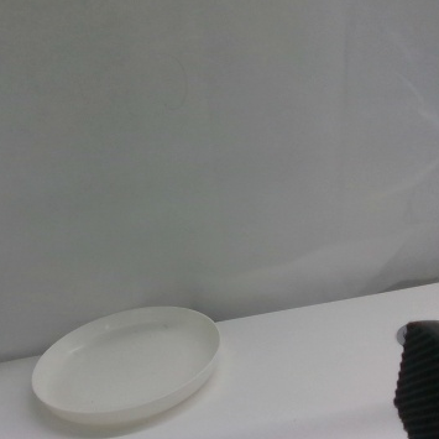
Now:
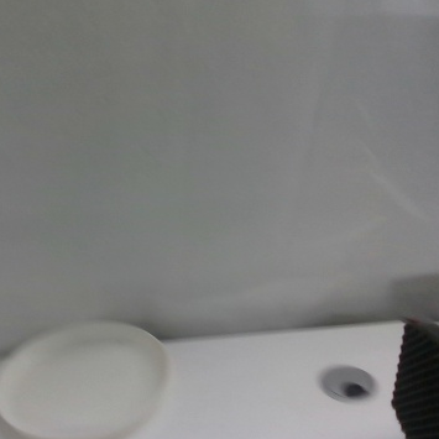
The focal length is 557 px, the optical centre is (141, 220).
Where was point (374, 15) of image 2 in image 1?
out of view
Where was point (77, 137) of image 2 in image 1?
[97, 102]
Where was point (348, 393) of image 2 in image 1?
hidden
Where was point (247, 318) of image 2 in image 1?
[305, 290]
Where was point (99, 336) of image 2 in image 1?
[143, 322]
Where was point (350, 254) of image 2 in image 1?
[411, 206]
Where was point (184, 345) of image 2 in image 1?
[237, 321]
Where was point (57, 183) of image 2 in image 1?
[81, 154]
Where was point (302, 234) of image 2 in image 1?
[353, 187]
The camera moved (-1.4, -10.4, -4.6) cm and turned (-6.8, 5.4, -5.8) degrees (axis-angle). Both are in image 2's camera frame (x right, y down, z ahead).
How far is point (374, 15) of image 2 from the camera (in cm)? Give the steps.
In image 1: out of view, so can't triangulate
Estimated depth ≈ 57.3 cm
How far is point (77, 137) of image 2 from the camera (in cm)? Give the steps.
In image 1: (97, 102)
Lens distortion: small
Corrected for the turn = (97, 102) rotated by (6.8, -5.4, 5.8) degrees = (57, 22)
Parallax in y = 22 − 137 = -115 px
Pixels from centre = 22 − 220 = -198 px
Depth = (focal length × move down − pixels from centre × move ahead) ÷ parallax = (557 × (-10.4) − (-198) × (-4.6)) ÷ (-115) = (-5792.8 − 910.8) ÷ (-115) = -6703.6 ÷ (-115) = 58.3 cm
